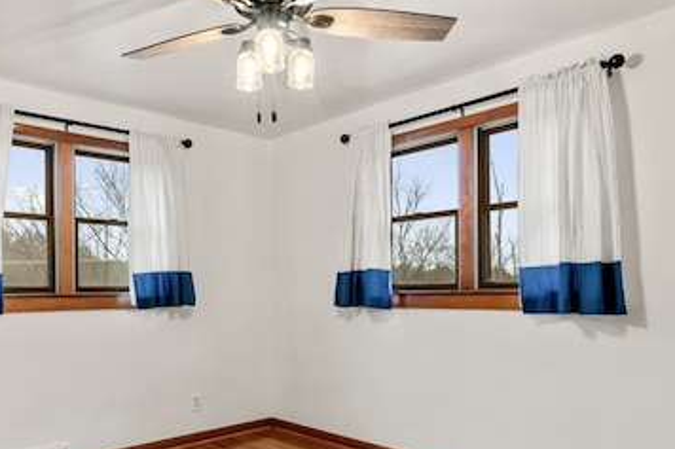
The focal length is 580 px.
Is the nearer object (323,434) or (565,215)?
(565,215)

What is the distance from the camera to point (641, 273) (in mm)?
3021

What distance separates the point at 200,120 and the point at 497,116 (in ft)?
7.16

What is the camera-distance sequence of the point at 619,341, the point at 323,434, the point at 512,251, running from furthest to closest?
the point at 323,434, the point at 512,251, the point at 619,341

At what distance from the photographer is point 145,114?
4253 millimetres

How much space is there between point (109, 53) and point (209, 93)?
0.81 meters

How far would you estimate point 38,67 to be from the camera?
3369mm

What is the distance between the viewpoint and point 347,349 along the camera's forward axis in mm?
4317

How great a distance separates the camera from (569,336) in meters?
3.23

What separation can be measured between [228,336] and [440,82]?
8.08 ft

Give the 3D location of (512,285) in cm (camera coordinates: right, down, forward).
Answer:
(104, 38, 359)

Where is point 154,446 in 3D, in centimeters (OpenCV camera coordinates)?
(-135, 163, 400)

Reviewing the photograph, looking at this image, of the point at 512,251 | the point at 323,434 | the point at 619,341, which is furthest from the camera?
the point at 323,434

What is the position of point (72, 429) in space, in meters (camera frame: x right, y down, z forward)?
(-1.77, 1.36, 3.59)

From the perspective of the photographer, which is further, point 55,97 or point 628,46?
point 55,97

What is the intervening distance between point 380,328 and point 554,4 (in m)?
2.22

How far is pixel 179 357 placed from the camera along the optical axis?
4.24 metres

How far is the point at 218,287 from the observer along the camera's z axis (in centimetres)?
459

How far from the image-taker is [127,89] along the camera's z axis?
12.5 feet

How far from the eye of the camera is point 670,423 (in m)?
2.85

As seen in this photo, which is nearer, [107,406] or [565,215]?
[565,215]

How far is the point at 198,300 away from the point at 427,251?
179cm

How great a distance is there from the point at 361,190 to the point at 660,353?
6.78ft
